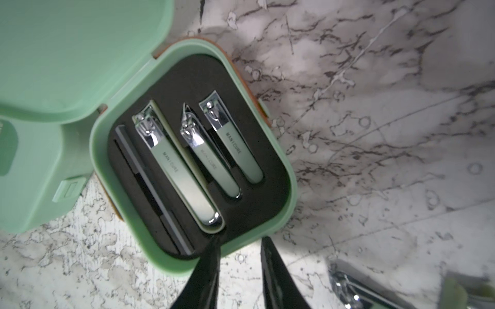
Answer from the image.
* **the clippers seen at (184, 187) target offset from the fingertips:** left: 36 mm; up: 21 mm; forward: 23 mm
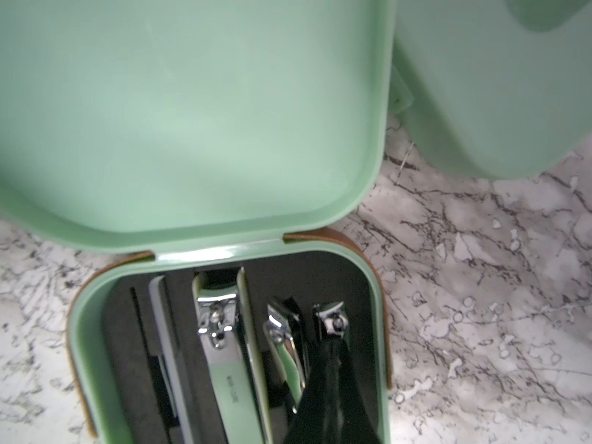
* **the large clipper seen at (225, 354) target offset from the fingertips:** left: 41 mm; up: 3 mm; back: 1 mm
